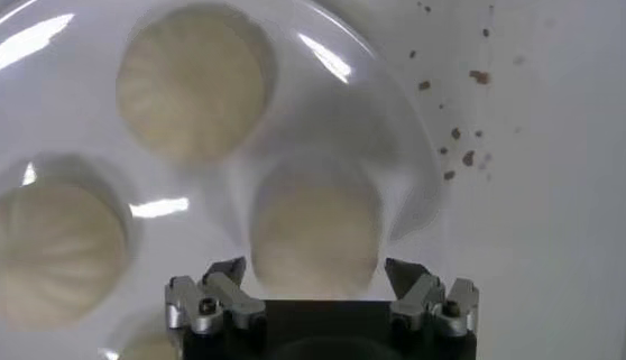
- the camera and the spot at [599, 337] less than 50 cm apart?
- Yes
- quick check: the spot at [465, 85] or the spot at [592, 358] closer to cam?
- The spot at [465, 85]
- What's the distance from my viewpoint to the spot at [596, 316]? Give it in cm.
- About 29.5 cm
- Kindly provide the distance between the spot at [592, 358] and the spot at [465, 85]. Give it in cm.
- About 24.3 cm
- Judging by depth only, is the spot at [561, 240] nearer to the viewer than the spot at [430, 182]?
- No
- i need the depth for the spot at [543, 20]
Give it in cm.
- About 25.6 cm
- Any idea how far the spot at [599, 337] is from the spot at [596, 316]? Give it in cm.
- About 1.8 cm
